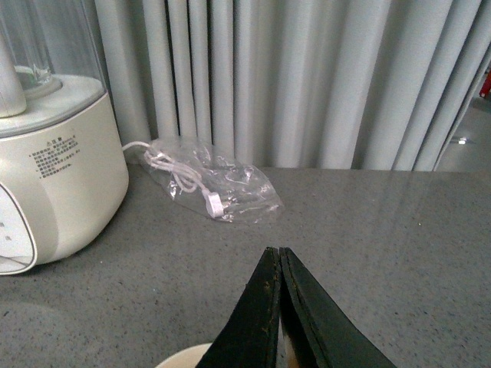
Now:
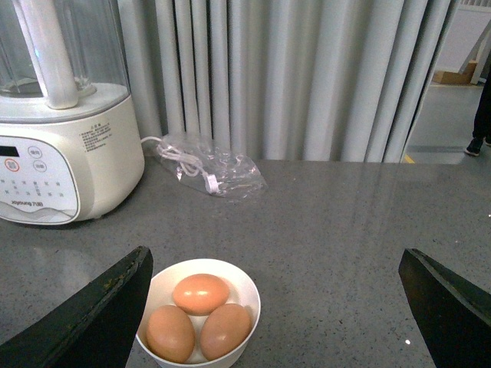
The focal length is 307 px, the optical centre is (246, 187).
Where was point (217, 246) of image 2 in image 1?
[226, 300]
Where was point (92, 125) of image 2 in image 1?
[49, 140]
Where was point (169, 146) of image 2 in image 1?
[159, 154]
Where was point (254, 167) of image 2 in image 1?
[267, 183]
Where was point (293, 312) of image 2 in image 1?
out of view
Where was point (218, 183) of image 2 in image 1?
[223, 206]
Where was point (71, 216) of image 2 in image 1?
[26, 264]
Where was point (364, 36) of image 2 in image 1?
[403, 17]
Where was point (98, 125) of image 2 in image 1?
[58, 139]
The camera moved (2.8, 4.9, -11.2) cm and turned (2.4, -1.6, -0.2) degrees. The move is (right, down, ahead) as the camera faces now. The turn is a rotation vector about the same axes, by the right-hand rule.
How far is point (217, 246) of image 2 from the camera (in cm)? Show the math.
Match in image 1: (226, 300)
Lens distortion: small
With the camera's turn undone = (226, 300) rotated by (-2.4, 1.6, 0.2) degrees = (234, 315)
Disparity in y = 315 − 246 = 69 px
Pixels from centre = 315 − 187 = 128 px
Depth = (focal length × move down − pixels from centre × move ahead) ÷ disparity = (307 × 4.9 − 128 × (-11.2)) ÷ 69 = (1504.3 − (-1433.6)) ÷ 69 = 2937.9 ÷ 69 = 42.6 cm
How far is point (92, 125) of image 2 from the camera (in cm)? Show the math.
Match in image 1: (49, 140)
Lens distortion: small
With the camera's turn undone = (49, 140) rotated by (-2.4, 1.6, 0.2) degrees = (62, 153)
Disparity in x = 62 − 92 = -30 px
Pixels from centre = 62 − 246 = -184 px
Depth = (focal length × move right − pixels from centre × move ahead) ÷ disparity = (307 × 2.8 − (-184) × (-11.2)) ÷ (-30) = (859.6 − 2060.8) ÷ (-30) = -1201.2 ÷ (-30) = 40.0 cm
